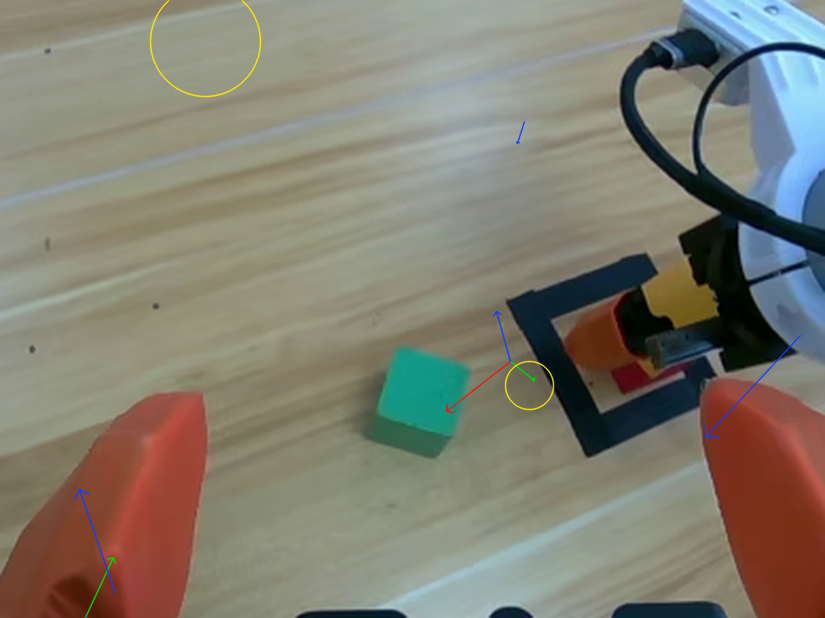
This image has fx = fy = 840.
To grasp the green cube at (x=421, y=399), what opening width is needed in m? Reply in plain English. Roughly 0.042 m.
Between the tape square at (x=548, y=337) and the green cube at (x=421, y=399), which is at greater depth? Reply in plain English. The tape square, it's more distant.
